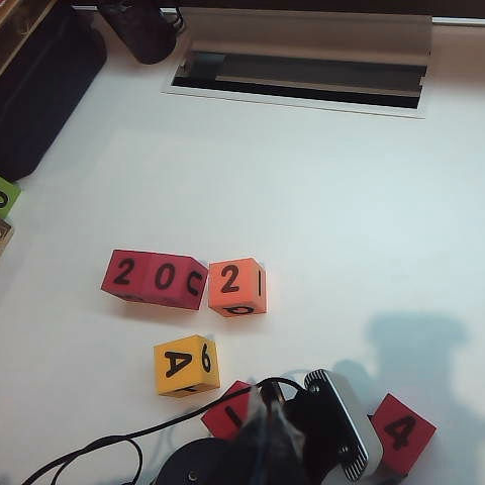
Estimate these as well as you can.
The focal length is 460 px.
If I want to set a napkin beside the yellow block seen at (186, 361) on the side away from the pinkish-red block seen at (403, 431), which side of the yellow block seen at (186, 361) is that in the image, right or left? Left.
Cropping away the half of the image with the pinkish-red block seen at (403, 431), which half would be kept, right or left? Left.
